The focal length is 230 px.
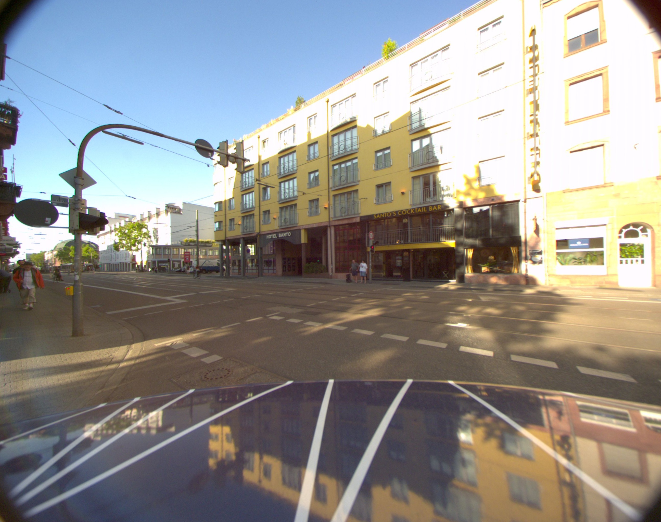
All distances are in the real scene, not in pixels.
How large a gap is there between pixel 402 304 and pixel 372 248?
8.09 metres

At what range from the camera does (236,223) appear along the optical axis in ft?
97.8

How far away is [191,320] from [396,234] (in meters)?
14.8

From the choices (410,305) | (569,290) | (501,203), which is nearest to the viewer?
(410,305)

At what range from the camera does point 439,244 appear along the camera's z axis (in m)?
15.5

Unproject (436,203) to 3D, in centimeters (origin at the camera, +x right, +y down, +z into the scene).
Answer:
(707, -406, 1558)

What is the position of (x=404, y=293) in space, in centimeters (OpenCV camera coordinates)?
(386, 158, 1231)

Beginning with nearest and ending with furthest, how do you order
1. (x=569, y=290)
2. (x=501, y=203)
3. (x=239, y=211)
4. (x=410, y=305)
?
(x=410, y=305) < (x=569, y=290) < (x=501, y=203) < (x=239, y=211)

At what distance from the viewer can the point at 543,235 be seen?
1272 cm

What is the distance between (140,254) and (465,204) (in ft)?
303

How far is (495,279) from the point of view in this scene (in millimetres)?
13999

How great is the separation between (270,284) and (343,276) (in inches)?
246

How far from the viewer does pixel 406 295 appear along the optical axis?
1138 cm

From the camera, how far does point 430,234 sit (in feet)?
53.9

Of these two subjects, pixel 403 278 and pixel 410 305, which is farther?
pixel 403 278

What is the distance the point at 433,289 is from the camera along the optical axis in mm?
13731

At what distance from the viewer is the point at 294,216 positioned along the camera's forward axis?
23867mm

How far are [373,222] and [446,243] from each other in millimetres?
5857

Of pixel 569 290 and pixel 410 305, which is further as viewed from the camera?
pixel 569 290

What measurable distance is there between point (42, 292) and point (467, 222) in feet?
67.8

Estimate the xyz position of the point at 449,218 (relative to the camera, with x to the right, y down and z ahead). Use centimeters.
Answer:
(801, -303, 1573)

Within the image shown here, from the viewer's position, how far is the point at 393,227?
59.3ft

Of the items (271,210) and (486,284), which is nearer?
(486,284)
